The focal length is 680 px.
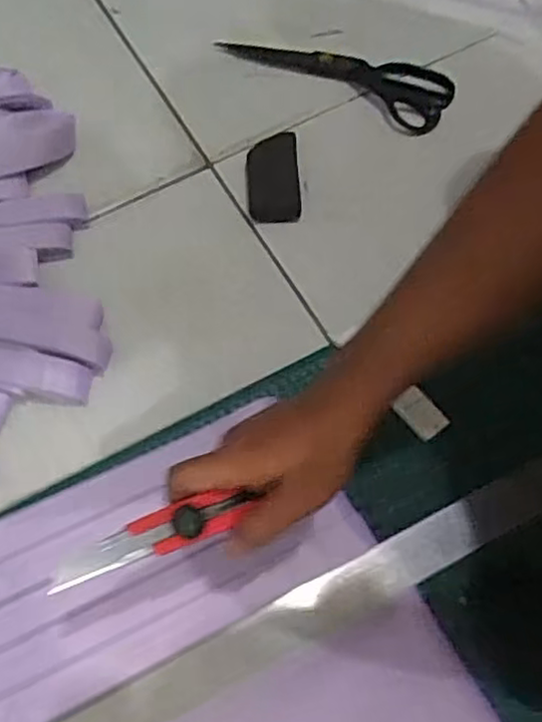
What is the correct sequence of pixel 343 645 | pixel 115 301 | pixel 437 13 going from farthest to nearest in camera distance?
pixel 437 13
pixel 115 301
pixel 343 645

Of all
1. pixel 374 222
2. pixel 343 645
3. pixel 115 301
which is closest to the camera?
pixel 343 645

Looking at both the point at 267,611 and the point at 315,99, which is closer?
the point at 267,611

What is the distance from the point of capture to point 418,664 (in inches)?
18.92

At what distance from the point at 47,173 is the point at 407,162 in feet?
1.161

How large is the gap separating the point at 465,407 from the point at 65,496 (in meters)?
0.332

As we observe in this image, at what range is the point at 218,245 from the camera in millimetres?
645

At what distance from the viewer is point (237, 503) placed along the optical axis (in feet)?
1.365

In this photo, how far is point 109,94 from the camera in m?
0.716

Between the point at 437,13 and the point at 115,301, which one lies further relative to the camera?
the point at 437,13

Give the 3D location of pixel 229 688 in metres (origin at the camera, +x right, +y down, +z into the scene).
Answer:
(-0.031, 0.242, 0.472)

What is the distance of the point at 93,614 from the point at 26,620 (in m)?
0.050

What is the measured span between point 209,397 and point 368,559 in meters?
0.186

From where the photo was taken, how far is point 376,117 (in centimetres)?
71.9

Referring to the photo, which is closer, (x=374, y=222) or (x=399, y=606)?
(x=399, y=606)

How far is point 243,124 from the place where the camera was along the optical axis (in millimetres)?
700

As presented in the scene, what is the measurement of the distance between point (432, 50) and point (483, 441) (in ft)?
1.434

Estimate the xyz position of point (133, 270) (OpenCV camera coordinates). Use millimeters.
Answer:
(-129, -79, 623)

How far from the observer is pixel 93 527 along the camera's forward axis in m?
0.510

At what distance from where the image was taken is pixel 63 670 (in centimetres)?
46.3

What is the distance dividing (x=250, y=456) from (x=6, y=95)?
459mm

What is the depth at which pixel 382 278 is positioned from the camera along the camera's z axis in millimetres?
687

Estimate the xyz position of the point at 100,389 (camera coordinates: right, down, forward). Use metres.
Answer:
(-0.148, 0.028, 0.566)
